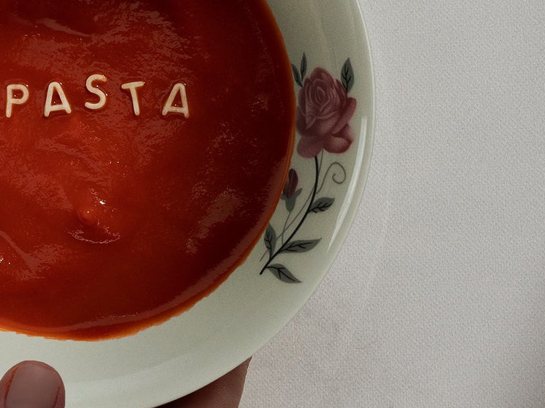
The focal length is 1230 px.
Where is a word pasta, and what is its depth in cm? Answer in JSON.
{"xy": [98, 98], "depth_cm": 35.3}
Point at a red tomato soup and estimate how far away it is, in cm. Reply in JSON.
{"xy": [69, 113], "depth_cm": 35.3}
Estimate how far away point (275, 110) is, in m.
0.352
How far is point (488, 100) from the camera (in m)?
0.377
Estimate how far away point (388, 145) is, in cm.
37.7
